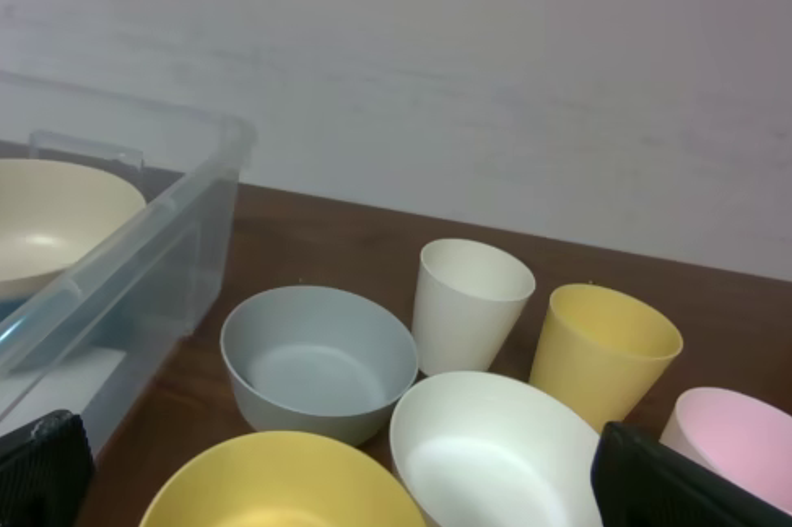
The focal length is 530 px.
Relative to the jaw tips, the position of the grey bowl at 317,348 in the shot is higher.
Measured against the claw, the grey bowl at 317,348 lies left.
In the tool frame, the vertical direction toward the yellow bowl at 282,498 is down.
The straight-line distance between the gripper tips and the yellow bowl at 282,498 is 187 millimeters.
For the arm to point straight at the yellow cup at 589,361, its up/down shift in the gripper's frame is 102 millimeters down.
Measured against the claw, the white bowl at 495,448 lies right.
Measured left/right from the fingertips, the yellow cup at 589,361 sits 145 millimeters right.
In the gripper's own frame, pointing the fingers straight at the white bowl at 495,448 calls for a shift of 97 millimeters right and 160 millimeters down.
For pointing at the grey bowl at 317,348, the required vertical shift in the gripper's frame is down.
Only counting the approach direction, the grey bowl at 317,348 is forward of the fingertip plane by 250 millimeters.
